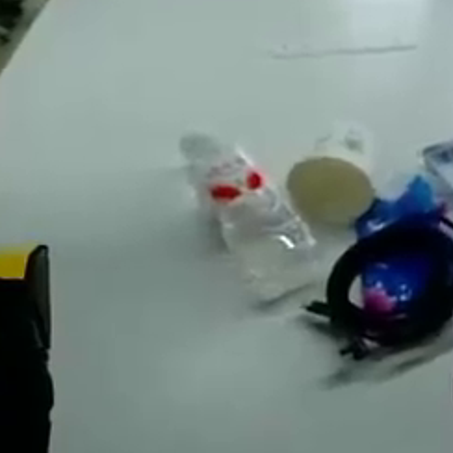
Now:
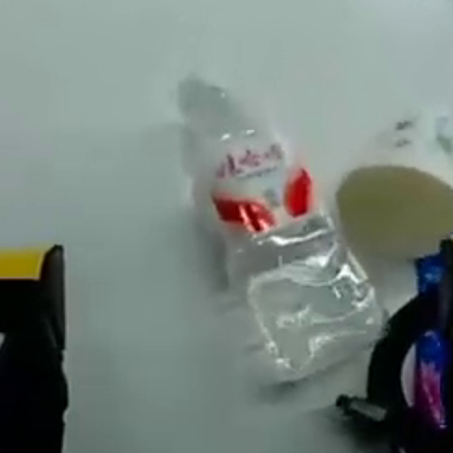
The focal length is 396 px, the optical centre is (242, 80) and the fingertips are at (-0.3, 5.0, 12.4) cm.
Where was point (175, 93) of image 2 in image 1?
[178, 145]
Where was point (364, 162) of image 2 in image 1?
[297, 160]
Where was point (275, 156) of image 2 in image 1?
[241, 162]
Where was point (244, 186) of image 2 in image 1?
[224, 179]
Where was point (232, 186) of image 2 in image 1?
[217, 180]
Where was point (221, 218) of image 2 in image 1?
[214, 200]
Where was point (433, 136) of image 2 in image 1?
[342, 140]
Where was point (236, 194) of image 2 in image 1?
[220, 183]
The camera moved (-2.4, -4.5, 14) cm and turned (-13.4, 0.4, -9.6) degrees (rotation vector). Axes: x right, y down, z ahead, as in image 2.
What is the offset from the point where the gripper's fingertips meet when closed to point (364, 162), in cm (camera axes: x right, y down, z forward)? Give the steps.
Match in image 1: (297, 160)
Lens distortion: small
Corrected for the turn = (297, 160) rotated by (13.4, -0.4, 9.6) degrees = (287, 74)
Shift in y = 74 - 162 = -88 px
Pixels from centre = 74 - 80 = -6 px
Depth = (focal length * move down - pixels from centre * move ahead) / shift = (396 * (-4.5) - (-6) * 14) / (-88) = (-1782 - (-84)) / (-88) = -1698 / (-88) = 19.3 cm
Right of the camera: about 6.3 cm
Down from the camera: about 4.2 cm
Offset = (right, down, depth) - fingertips = (6.3, 4.2, 19.3) - (-0.3, 5.0, 12.4) = (6.6, -0.8, 6.9) cm
Would closing now pinch that exact spot? no
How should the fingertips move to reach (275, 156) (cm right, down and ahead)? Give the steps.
Match in image 1: (241, 162)
Lens distortion: small
Corrected for the turn = (241, 162) rotated by (13.4, -0.4, 9.6) degrees = (233, 67)
Shift in y = 67 - 156 = -89 px
Pixels from centre = 67 - 80 = -13 px
Depth = (focal length * move down - pixels from centre * move ahead) / shift = (396 * (-4.5) - (-13) * 14) / (-89) = (-1782 - (-182)) / (-89) = -1600 / (-89) = 18.0 cm
Right of the camera = (x - centre x) * depth / focal length = (275 - 242) * 18.0 / 396 = 1.5 cm
Down from the camera = (y - centre y) * depth / focal length = (156 - 80) * 18.0 / 396 = 3.5 cm
Offset = (right, down, depth) - fingertips = (1.5, 3.5, 18.0) - (-0.3, 5.0, 12.4) = (1.8, -1.5, 5.6) cm
Would closing now pinch that exact spot? no
